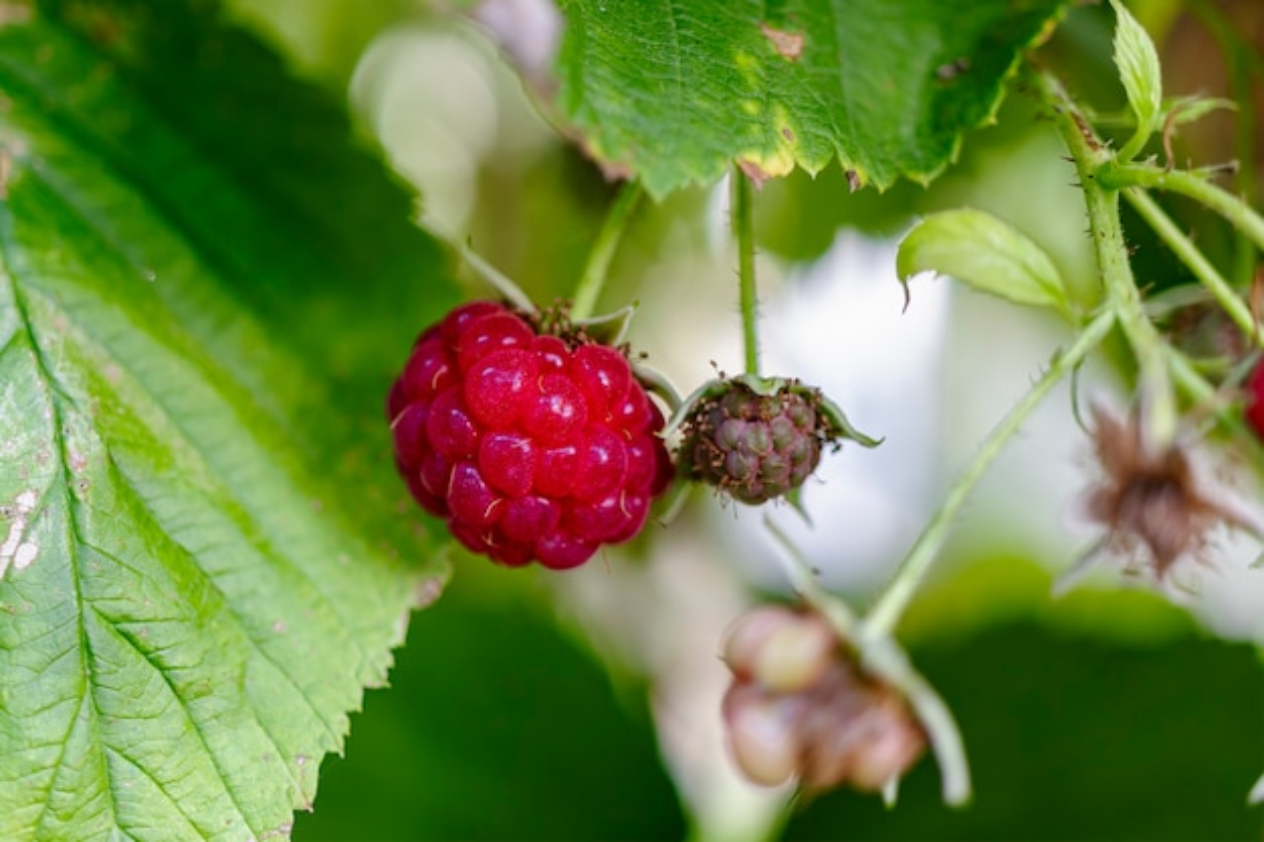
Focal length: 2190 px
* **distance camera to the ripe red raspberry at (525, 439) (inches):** 6
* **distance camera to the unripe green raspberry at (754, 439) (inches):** 6
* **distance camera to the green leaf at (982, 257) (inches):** 6
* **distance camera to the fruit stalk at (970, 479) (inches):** 5
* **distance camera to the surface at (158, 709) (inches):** 6
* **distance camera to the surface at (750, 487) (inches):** 6
